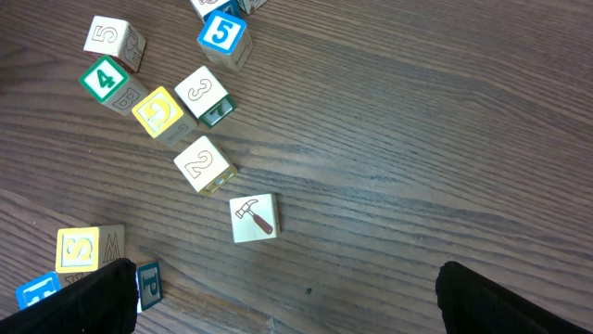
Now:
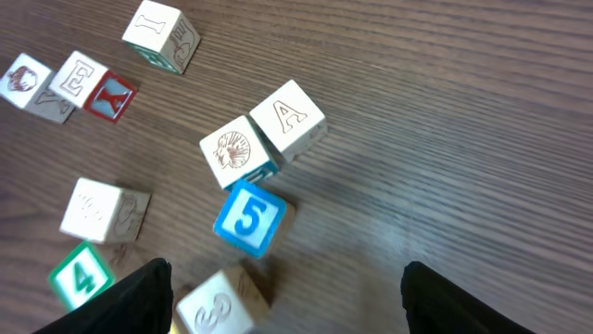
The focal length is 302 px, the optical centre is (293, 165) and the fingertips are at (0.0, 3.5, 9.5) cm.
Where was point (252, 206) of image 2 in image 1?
[223, 25]
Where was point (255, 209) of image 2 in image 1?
[225, 27]
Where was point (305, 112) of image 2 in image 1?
out of view
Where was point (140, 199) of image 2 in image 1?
[140, 39]
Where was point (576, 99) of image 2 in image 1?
out of view
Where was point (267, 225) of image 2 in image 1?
[233, 36]
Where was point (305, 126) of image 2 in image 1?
out of view
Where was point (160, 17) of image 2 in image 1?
out of view
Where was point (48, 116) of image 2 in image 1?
out of view
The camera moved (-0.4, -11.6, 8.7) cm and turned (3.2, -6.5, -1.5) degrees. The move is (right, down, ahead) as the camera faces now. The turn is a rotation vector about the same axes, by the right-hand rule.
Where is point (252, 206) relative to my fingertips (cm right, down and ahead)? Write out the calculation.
In image 1: (223, 25)
Lens distortion: small
Without the rotation = (223, 25) rotated by (-3.2, 6.5, 1.5) degrees = (263, 46)
Shift in y = 46 - 206 = -160 px
Pixels from centre = 46 - 165 = -119 px
Depth = (focal length * move down - pixels from centre * move ahead) / shift = (302 * (-11.6) - (-119) * 8.7) / (-160) = (-3503.2 - (-1035.3)) / (-160) = -2467.9 / (-160) = 15.4 cm
Right of the camera = (x - centre x) * depth / focal length = (252 - 293) * 15.4 / 302 = -2.1 cm
Down from the camera = (y - centre y) * depth / focal length = (206 - 165) * 15.4 / 302 = 2.1 cm
Offset = (right, down, depth) - fingertips = (-2.1, 2.1, 15.4) - (0.0, 3.5, 9.5) = (-2.1, -1.4, 5.9) cm
If I closed now, would that point be between the fingertips? no
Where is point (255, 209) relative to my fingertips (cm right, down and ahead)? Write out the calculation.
In image 1: (225, 27)
Lens distortion: small
Without the rotation = (225, 27) rotated by (-3.2, 6.5, 1.5) degrees = (265, 48)
Shift in y = 48 - 209 = -161 px
Pixels from centre = 48 - 165 = -117 px
Depth = (focal length * move down - pixels from centre * move ahead) / shift = (302 * (-11.6) - (-117) * 8.7) / (-161) = (-3503.2 - (-1017.9)) / (-161) = -2485.3 / (-161) = 15.4 cm
Right of the camera = (x - centre x) * depth / focal length = (255 - 293) * 15.4 / 302 = -1.9 cm
Down from the camera = (y - centre y) * depth / focal length = (209 - 165) * 15.4 / 302 = 2.2 cm
Offset = (right, down, depth) - fingertips = (-1.9, 2.2, 15.4) - (0.0, 3.5, 9.5) = (-1.9, -1.3, 5.9) cm
If I closed now, would that point be between the fingertips? no
